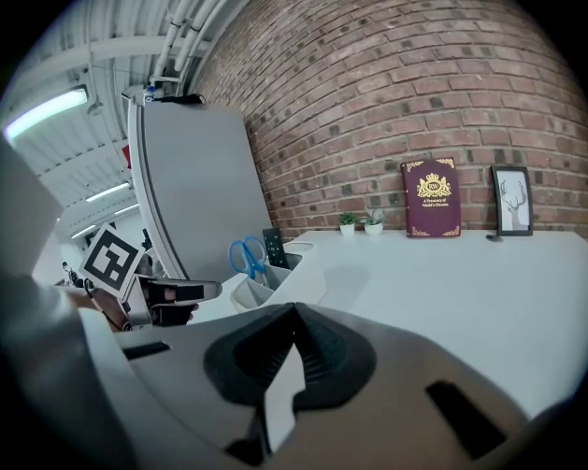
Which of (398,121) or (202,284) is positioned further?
(398,121)

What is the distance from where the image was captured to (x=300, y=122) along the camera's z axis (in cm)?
52.5

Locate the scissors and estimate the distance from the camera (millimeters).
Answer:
[246, 255], 249 millimeters

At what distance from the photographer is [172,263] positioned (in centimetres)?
42.2

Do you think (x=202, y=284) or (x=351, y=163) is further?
(x=351, y=163)

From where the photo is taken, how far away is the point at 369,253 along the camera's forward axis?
0.368m

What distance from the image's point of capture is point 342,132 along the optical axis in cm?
44.4

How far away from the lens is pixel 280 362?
86 mm

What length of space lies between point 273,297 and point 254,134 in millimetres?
885

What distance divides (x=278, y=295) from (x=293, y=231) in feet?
2.102

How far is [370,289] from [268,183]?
2.430 feet

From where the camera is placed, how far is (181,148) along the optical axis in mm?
425

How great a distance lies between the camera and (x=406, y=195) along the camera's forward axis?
1.135ft

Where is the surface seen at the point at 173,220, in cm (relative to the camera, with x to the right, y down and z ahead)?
(-44.6, -5.1, 42.8)

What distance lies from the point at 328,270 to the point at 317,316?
0.286m

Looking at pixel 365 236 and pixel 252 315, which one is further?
pixel 365 236

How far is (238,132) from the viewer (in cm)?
61.8

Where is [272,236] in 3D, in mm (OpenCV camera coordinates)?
(-40, 3, 258)
